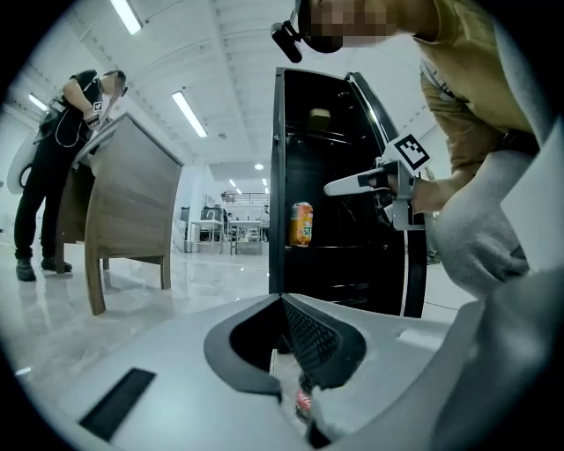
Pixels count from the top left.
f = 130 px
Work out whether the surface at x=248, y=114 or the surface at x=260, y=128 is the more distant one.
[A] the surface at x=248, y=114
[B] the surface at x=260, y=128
[B] the surface at x=260, y=128
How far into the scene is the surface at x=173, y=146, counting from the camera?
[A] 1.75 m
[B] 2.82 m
[B] 2.82 m
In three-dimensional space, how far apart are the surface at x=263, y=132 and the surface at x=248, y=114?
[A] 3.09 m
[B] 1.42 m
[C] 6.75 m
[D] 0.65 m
[D] 0.65 m
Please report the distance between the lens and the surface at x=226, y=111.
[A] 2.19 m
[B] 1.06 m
[A] 2.19 m
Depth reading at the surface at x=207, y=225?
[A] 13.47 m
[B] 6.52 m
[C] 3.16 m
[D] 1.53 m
[C] 3.16 m
